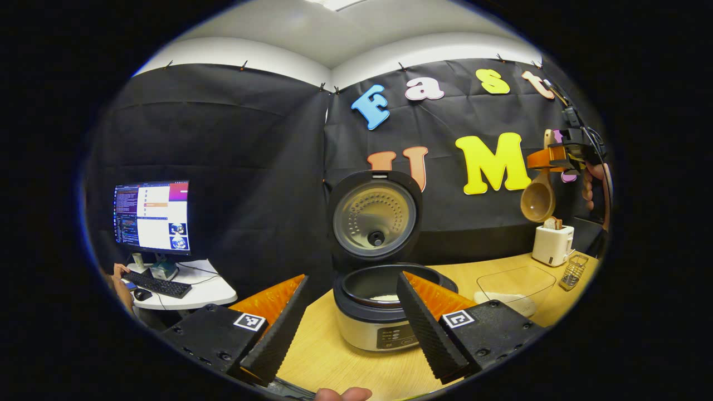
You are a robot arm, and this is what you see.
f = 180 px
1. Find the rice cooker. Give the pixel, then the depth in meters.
[379, 326], 0.19 m
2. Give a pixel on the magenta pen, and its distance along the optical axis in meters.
This photo doesn't show any magenta pen.
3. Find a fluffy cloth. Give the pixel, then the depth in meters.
I can't spot any fluffy cloth.
